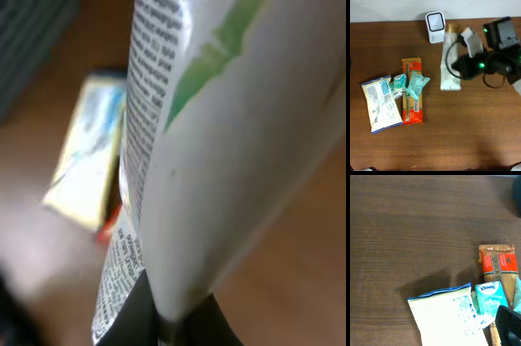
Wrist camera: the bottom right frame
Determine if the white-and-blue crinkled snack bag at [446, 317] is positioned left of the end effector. no
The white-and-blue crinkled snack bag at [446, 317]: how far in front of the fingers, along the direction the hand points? ~159mm
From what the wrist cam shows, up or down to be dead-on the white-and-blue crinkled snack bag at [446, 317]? down
